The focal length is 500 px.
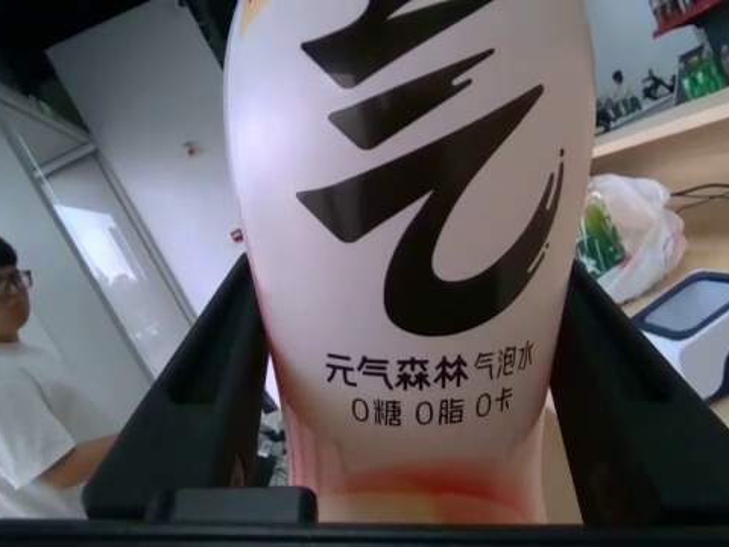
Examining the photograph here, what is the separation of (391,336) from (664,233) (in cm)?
67.2

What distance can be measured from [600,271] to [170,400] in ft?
2.189

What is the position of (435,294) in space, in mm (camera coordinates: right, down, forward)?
(11, 3, 77)

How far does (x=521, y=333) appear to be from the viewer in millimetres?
84

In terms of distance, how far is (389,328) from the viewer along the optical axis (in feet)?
0.261

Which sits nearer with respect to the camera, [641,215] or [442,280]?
[442,280]

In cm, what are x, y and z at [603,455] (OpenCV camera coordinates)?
(3.8, 2.9, 7.9)

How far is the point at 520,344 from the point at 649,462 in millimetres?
25

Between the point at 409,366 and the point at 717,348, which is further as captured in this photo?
the point at 717,348

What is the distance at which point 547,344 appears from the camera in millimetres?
91

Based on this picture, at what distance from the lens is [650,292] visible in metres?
0.633

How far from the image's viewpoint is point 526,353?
87mm

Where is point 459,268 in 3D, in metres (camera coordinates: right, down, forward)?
(0.015, -0.001, 0.076)

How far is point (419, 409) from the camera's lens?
0.086m

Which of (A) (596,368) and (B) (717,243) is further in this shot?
(B) (717,243)

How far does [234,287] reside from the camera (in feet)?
0.331

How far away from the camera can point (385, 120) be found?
6.9cm

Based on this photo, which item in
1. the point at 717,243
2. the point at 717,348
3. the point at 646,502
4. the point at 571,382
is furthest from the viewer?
the point at 717,243

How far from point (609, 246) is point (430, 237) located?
0.650 metres

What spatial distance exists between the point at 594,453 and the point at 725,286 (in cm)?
43.0

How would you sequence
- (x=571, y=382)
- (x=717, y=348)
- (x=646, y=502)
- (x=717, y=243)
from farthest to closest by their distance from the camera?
(x=717, y=243)
(x=717, y=348)
(x=571, y=382)
(x=646, y=502)

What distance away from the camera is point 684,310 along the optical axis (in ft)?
1.405
